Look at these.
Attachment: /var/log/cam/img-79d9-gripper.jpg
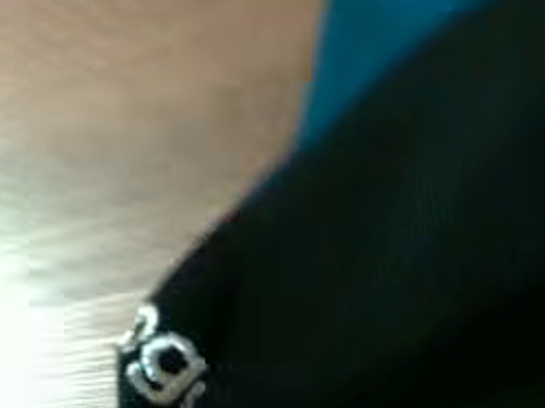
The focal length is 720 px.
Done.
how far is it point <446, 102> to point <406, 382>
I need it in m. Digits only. 0.078
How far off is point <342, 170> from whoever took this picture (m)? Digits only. 0.213
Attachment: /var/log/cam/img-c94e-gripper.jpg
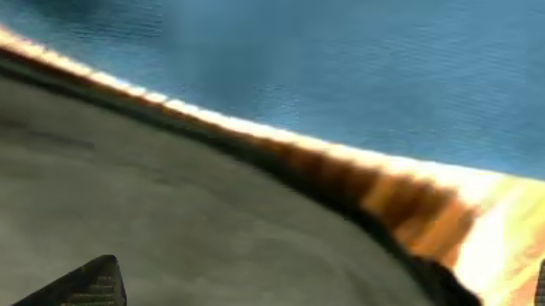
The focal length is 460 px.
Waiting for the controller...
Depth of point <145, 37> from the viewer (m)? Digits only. 0.101
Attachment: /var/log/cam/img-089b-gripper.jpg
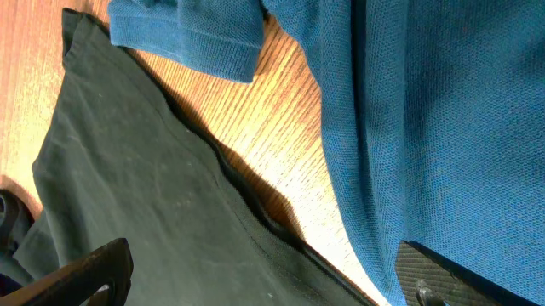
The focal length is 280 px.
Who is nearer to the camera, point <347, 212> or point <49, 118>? point <347, 212>
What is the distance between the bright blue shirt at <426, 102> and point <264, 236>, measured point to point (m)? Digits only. 0.119
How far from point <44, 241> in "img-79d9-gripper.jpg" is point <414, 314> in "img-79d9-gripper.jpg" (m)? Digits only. 0.122
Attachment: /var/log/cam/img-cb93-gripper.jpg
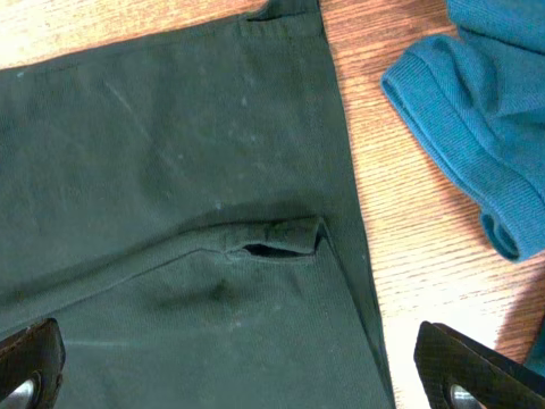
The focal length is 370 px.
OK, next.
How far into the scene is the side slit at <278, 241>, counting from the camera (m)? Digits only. 0.188
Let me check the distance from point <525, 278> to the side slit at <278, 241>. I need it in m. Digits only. 0.135
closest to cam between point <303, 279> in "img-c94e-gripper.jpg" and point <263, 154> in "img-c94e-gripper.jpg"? point <263, 154> in "img-c94e-gripper.jpg"
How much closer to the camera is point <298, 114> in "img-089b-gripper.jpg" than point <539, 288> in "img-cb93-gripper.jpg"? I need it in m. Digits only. 0.054
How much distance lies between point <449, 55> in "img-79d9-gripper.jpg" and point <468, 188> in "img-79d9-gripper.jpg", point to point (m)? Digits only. 0.038
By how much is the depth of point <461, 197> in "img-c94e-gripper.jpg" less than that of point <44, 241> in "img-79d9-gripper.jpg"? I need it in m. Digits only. 0.121
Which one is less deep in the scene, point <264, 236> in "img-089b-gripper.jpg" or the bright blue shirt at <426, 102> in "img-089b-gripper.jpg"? bright blue shirt at <426, 102> in "img-089b-gripper.jpg"
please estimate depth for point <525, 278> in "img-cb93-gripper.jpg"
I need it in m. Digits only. 0.206
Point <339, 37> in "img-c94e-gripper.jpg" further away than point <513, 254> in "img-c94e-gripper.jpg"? nope
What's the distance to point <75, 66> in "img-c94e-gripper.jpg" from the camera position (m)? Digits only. 0.115
